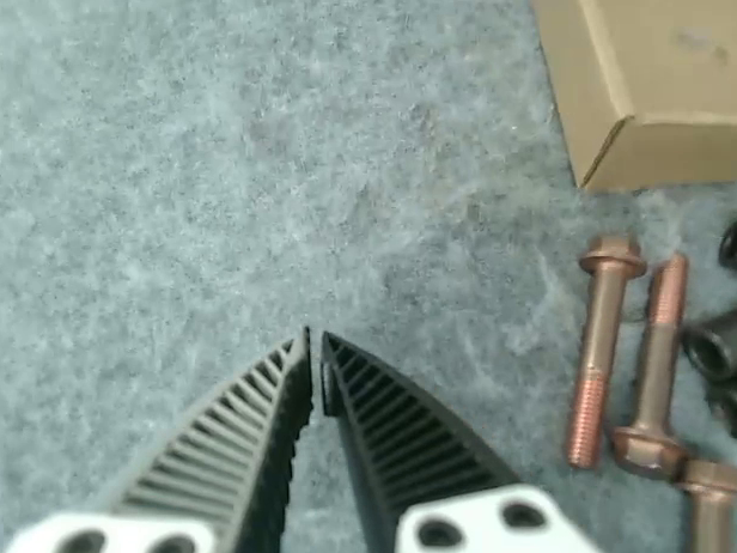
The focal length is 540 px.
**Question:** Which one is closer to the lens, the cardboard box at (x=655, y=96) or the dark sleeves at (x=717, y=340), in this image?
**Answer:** dark sleeves

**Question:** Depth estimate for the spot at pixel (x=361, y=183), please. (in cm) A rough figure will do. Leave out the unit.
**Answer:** 21

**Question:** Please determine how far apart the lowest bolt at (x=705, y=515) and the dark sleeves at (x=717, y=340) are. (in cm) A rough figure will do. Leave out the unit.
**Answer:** 5

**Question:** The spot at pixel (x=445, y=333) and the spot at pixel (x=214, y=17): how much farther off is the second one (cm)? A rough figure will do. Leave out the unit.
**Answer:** 6

